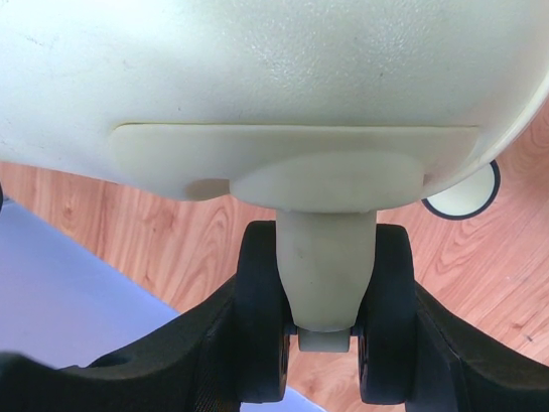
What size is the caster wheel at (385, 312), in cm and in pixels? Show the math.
Real span: about 4.7 cm
Edge pixels: (385, 225), (385, 404)
Apparent span = 404 - 225 = 179 px
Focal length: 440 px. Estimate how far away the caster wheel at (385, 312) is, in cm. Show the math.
Depth = focal length * real span / apparent span = 440 * 4.7 / 179 = 11.6 cm
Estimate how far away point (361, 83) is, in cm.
6.5
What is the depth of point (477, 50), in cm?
6.5
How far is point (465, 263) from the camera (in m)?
0.36
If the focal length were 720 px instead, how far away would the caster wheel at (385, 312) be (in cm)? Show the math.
Depth = focal length * real span / apparent span = 720 * 4.7 / 179 = 18.9 cm
